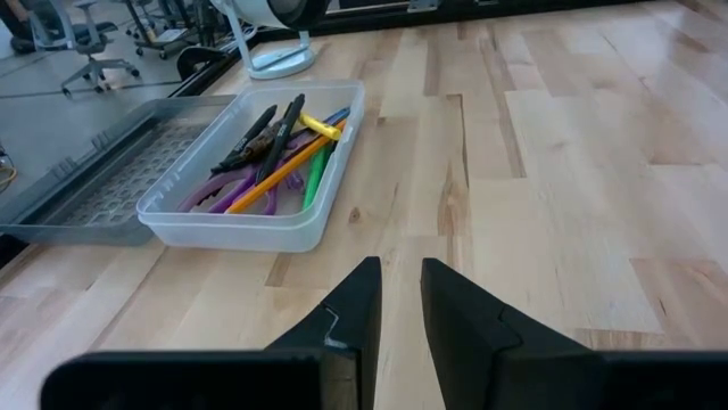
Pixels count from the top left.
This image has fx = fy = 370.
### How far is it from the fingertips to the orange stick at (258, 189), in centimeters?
Looks like 20.4 cm.

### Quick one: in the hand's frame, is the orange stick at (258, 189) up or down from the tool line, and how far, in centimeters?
Move 2.9 cm down.

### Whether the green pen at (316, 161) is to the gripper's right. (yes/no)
No

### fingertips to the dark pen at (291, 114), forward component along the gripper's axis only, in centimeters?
The dark pen at (291, 114): 25.4 cm.

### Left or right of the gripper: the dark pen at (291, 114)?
The answer is left.

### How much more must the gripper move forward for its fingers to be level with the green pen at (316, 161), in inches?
8.4 in.

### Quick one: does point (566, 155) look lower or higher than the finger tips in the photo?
Point (566, 155) is higher in the photo.

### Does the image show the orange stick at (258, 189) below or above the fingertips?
The orange stick at (258, 189) appears above the fingertips in the image.

